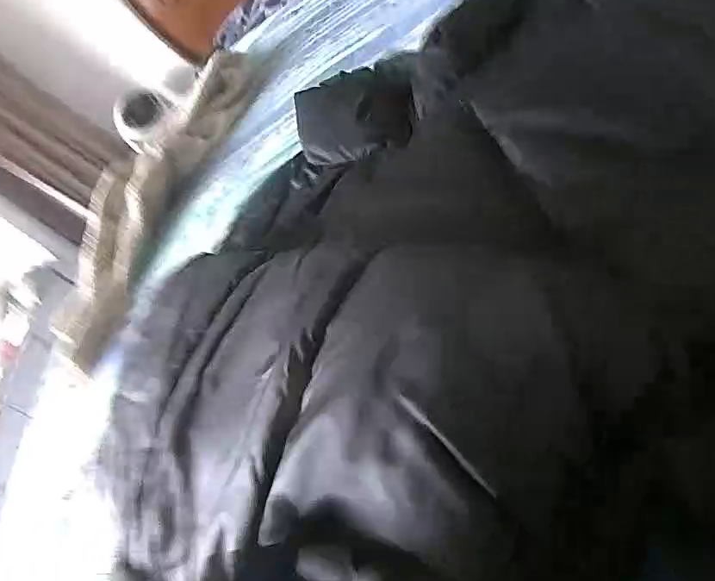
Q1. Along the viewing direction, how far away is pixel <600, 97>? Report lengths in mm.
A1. It's 200 mm away.

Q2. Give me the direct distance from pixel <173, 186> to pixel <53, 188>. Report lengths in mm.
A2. Around 1531 mm, point to point.

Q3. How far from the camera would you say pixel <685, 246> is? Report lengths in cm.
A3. It's about 13.2 cm away.

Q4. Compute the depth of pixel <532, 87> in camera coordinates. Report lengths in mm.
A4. 239 mm.

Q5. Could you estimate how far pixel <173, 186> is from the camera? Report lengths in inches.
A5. Somewhere near 31.9 in.

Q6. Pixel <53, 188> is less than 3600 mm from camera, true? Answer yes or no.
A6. Yes

